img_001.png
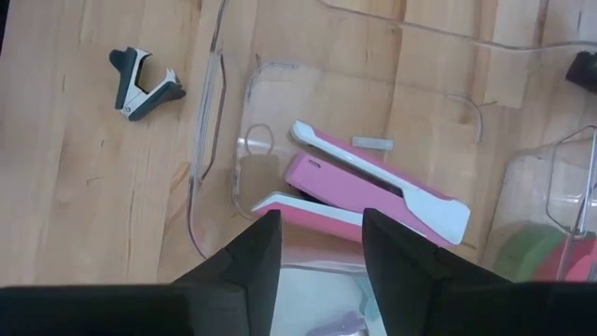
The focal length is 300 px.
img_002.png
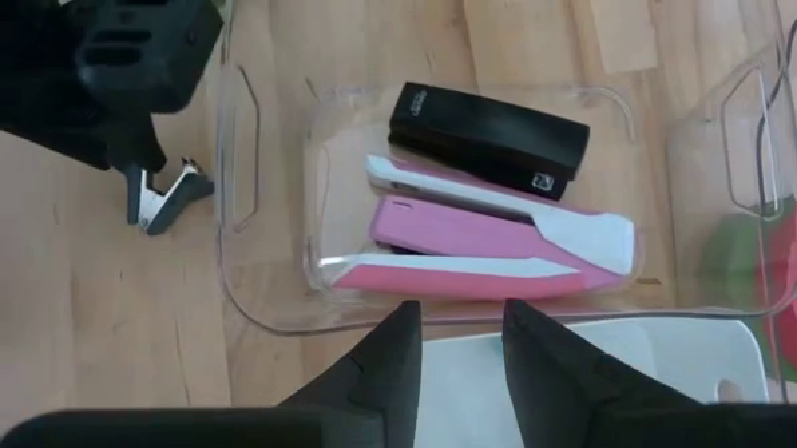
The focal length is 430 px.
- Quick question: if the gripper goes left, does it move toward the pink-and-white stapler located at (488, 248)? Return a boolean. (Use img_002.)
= False
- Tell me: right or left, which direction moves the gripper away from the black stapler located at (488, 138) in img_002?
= left
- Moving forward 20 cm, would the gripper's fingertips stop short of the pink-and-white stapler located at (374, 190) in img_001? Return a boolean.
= False
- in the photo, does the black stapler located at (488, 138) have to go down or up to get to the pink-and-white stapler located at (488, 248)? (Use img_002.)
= down
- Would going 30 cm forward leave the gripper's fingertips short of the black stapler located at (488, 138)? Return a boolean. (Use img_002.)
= False
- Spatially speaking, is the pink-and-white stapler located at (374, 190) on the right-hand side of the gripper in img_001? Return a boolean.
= True
